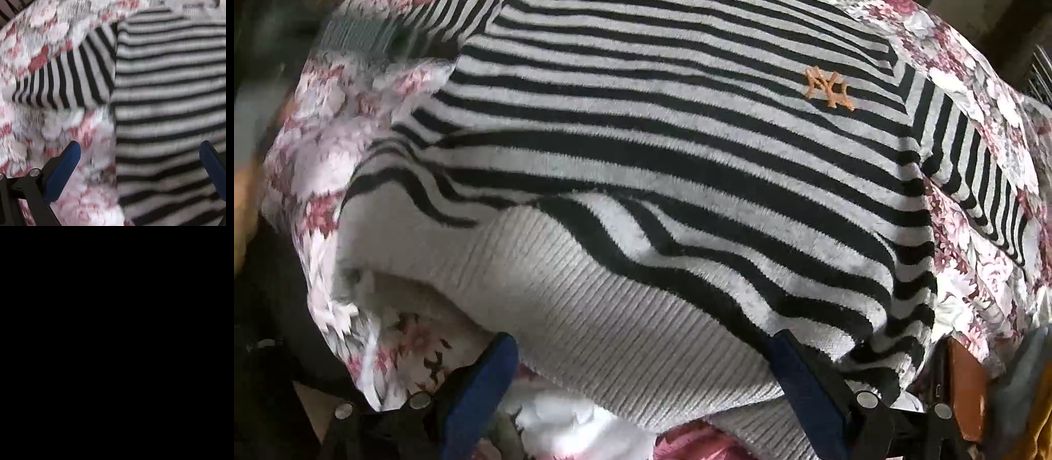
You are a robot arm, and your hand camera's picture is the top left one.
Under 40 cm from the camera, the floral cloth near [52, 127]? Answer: yes
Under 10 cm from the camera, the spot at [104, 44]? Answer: no
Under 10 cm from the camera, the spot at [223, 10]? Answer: no
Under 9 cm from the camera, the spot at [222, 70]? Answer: no
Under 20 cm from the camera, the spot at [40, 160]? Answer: no
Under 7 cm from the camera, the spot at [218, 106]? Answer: no
